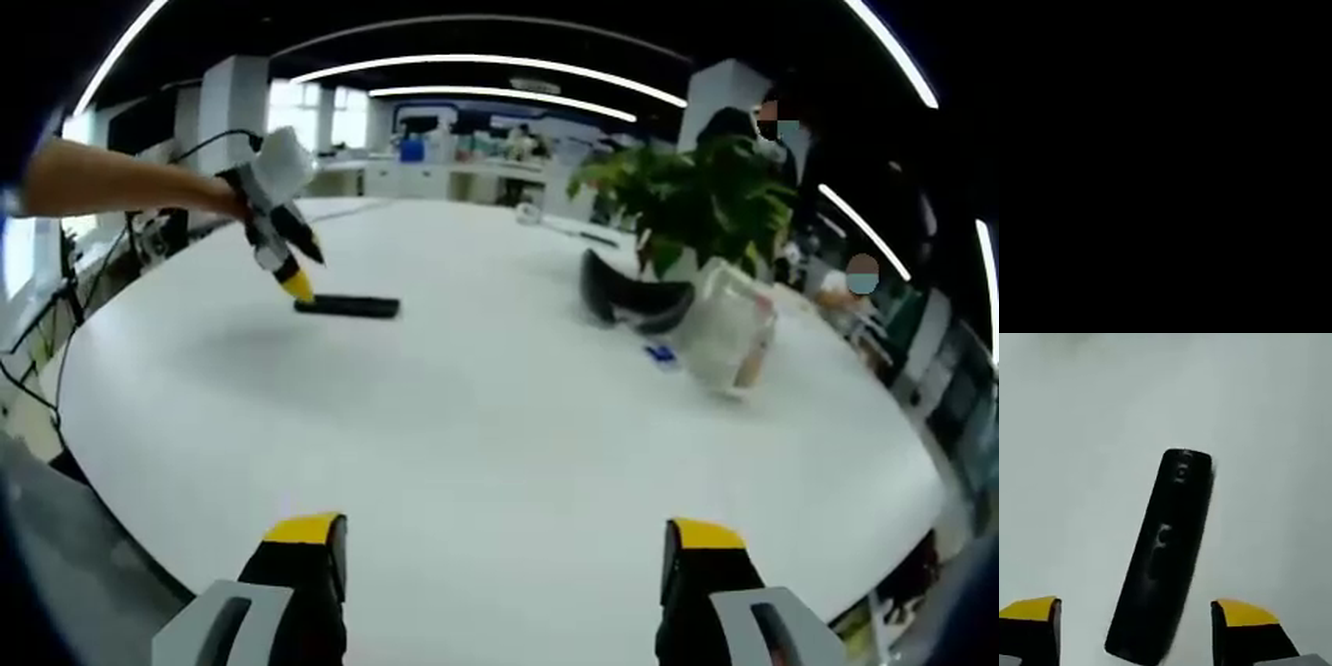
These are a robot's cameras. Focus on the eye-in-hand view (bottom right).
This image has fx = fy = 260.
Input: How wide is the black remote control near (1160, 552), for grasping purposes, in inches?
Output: About 1.6in.
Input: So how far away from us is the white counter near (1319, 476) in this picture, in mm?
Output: About 165mm.
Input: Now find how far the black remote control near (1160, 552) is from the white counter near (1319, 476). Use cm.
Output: It's about 13.8cm.
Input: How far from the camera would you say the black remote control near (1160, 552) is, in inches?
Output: 6.2in or so.
